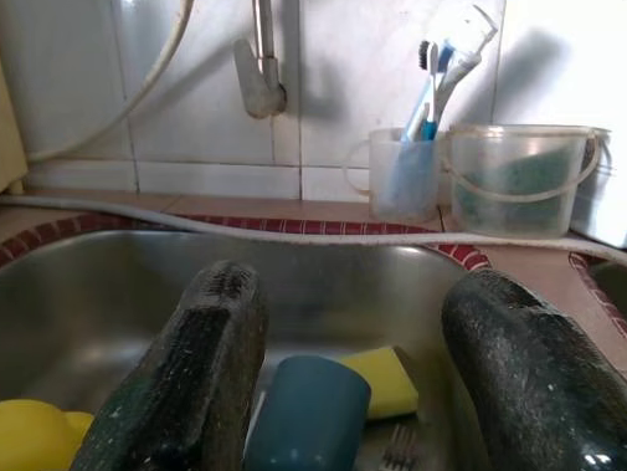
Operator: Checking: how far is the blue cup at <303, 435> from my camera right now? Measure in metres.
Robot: 0.344 m.
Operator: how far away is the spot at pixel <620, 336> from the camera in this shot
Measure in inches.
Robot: 11.8 in from the camera.
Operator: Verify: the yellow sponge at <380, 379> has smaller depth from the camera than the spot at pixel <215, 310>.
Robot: no
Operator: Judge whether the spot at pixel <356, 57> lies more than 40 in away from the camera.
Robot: no
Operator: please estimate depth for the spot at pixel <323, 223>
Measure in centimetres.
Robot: Looks like 48.4 cm.
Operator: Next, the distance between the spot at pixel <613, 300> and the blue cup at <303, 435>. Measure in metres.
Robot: Roughly 0.292 m in a straight line.
